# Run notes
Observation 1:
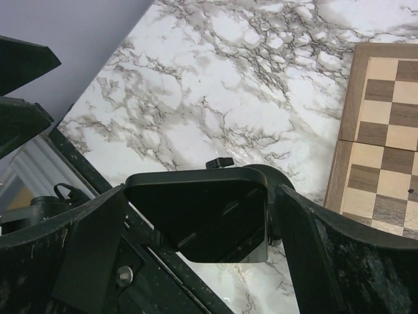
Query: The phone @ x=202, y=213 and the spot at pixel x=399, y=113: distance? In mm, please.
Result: 292 mm
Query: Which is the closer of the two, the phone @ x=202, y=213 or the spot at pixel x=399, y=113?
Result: the phone @ x=202, y=213
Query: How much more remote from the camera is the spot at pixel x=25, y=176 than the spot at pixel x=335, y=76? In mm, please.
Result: 156 mm
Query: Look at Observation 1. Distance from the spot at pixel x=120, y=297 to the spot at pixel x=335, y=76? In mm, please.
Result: 460 mm
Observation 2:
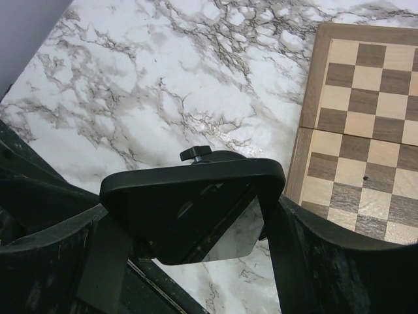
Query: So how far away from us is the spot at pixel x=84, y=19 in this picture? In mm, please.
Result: 451 mm
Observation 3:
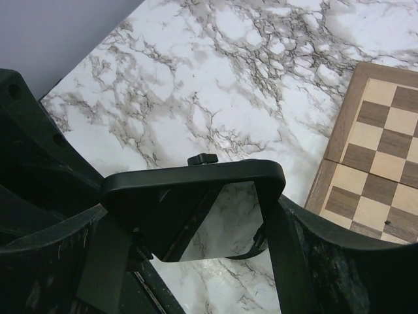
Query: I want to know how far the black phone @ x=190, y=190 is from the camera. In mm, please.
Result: 97 mm
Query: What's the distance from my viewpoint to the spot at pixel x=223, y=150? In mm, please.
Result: 376 mm
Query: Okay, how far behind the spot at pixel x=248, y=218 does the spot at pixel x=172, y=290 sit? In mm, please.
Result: 211 mm
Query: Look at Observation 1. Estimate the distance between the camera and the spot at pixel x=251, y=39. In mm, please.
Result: 434 mm
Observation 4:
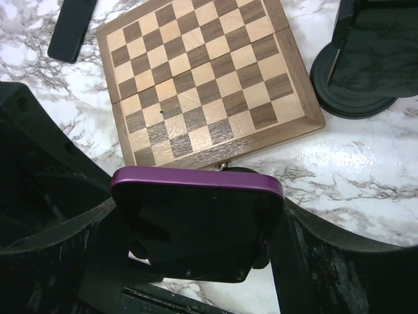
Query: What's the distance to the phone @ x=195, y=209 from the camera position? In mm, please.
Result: 107 mm
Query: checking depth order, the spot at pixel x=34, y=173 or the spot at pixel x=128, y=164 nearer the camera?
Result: the spot at pixel x=34, y=173
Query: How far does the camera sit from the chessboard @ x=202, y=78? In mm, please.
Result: 370 mm
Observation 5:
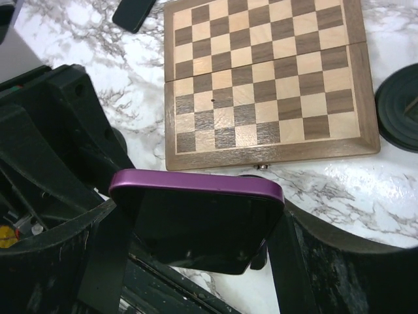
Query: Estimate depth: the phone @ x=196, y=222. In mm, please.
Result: 121 mm
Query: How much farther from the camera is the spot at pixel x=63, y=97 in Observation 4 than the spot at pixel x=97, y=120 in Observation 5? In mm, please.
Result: 315 mm
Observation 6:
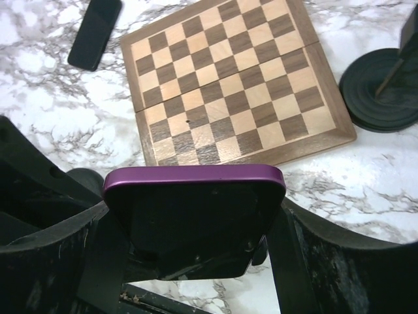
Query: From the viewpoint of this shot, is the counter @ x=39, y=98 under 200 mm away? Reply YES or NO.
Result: NO
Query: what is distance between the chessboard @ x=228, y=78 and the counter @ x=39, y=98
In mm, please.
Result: 387 mm
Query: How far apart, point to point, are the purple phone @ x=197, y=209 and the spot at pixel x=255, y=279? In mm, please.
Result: 290 mm
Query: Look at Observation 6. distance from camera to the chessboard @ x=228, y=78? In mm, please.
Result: 374 mm
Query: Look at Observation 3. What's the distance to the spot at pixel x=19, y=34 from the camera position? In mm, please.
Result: 453 mm
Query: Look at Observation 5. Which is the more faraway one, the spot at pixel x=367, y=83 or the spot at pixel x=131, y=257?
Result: the spot at pixel x=131, y=257
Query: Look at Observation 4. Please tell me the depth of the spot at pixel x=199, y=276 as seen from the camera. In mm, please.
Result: 174 mm
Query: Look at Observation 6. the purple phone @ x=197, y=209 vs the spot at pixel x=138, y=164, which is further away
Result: the spot at pixel x=138, y=164
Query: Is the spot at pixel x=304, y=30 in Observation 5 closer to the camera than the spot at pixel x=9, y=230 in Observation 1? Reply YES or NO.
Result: NO
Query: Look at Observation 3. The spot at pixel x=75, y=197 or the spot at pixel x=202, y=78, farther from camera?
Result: the spot at pixel x=202, y=78
